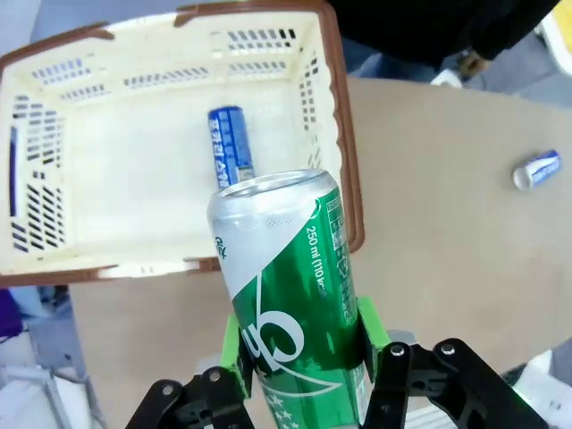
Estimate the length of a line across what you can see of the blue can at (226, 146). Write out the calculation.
Real size: about 4.7 cm
Edge pixels: (213, 149), (247, 143)
Apparent size = sqrt((247 - 213)^2 + (149 - 143)^2) = 35 px
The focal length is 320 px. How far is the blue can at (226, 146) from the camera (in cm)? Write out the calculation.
Distance from the camera = focal length * real size / apparent size = 320 * 4.7 / 35 = 43.0 cm
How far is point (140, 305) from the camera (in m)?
0.452
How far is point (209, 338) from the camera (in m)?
0.473
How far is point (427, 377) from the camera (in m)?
0.090
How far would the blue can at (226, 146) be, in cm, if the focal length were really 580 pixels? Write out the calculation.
Distance from the camera = focal length * real size / apparent size = 580 * 4.7 / 35 = 77.9 cm
